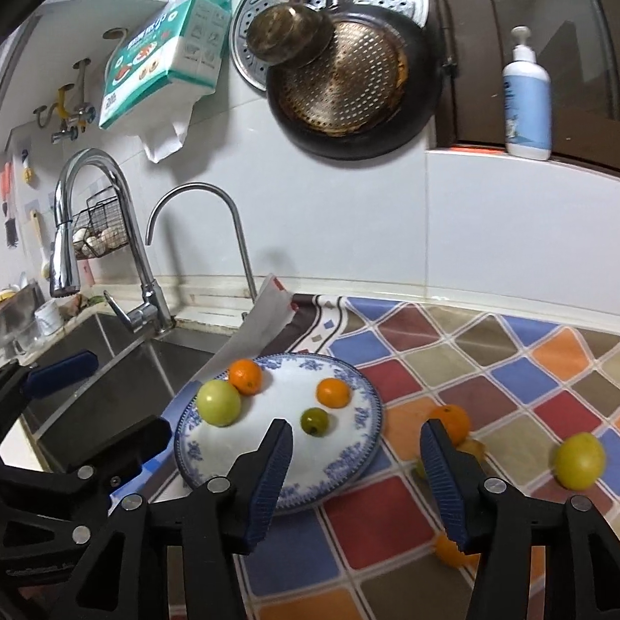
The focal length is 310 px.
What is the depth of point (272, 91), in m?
0.29
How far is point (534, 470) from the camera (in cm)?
23.3
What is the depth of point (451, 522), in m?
0.08
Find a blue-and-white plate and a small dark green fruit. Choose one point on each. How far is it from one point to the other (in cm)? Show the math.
Blue-and-white plate: pixel (356, 448), depth ~ 26.6 cm
Small dark green fruit: pixel (314, 420), depth ~ 28.2 cm
Offset across the image ~ 4.5 cm
Depth offset = 28.2 - 26.6 = 1.6 cm
Straight-line distance = sqrt(offset across the image**2 + depth offset**2) = sqrt(4.5**2 + 1.6**2) = 4.8 cm
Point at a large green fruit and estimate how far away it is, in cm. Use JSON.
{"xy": [218, 403], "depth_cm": 29.0}
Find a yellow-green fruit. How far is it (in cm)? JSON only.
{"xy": [579, 459], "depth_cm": 19.3}
